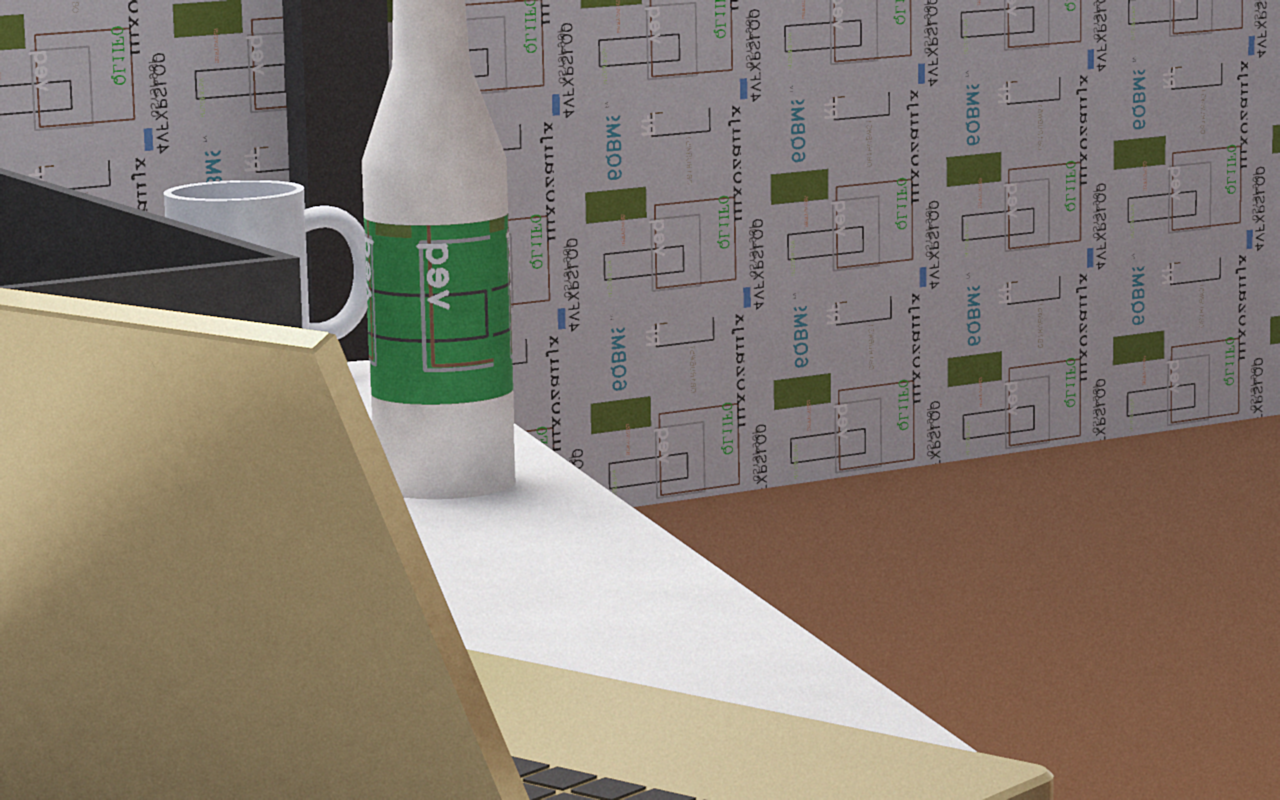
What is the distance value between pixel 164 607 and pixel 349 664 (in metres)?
0.063

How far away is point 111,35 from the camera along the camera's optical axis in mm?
4947

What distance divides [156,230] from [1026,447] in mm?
4314

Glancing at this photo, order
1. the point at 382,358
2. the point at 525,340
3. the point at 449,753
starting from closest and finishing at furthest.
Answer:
the point at 449,753
the point at 382,358
the point at 525,340

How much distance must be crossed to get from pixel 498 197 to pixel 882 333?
408.0cm

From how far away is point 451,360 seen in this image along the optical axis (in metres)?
1.547

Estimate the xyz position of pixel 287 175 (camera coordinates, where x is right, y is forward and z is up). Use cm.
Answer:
(-47.9, 510.1, 30.5)

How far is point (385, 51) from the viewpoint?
4982mm

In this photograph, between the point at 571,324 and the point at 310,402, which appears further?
the point at 571,324

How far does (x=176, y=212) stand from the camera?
1770 millimetres

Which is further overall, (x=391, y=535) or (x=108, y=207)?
(x=108, y=207)

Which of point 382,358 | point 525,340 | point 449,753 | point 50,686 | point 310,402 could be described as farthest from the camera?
point 525,340

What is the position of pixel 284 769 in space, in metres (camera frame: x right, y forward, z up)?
(-0.093, 0.981, -0.097)

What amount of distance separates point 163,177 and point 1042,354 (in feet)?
4.836

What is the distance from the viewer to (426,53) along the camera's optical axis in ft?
5.040

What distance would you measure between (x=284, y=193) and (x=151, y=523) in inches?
34.50

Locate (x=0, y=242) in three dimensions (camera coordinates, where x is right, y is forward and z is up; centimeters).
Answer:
(-28.9, 169.4, 7.1)

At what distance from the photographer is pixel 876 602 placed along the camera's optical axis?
4.871 m

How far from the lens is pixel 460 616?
1.367m

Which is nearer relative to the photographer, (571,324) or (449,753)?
(449,753)

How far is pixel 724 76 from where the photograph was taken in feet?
17.735

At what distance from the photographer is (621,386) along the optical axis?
5.406 metres

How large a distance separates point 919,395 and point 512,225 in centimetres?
74.9
